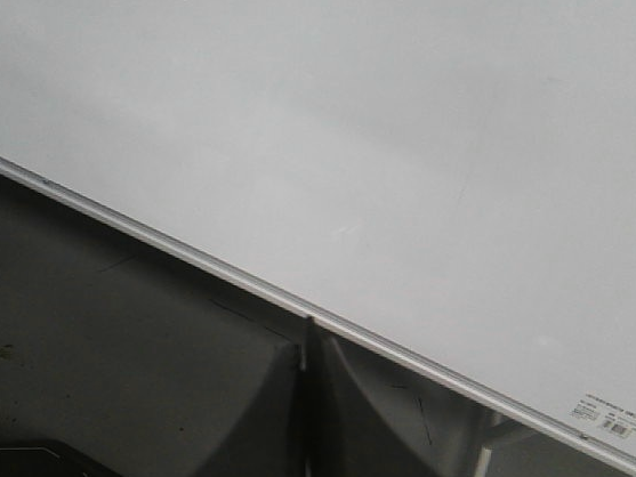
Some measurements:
(1) Give me the range from the camera to the small label at (x=604, y=419). Report lengths in mm. Leave out the unit.
Solution: 460
(2) Give the depth of the whiteboard at (x=394, y=142) relative to the camera. Report lengths in mm. Leave out the unit.
Solution: 411
(3) camera to point (x=125, y=447) distance pls
Report lengths in mm. Leave out the unit.
Solution: 1073
(4) What's the depth to point (x=436, y=191)? Report lengths in mm. Leave out the unit.
Solution: 418
(5) Roughly how far is the small label at (x=604, y=419) from the whiteboard at (x=394, y=142) in the actual scene? Report lengths in mm. Leave out the unit.
Solution: 278
(6) How much distance separates the camera from point (x=338, y=356)? Report lengths in mm. Leave out the unit.
Solution: 108
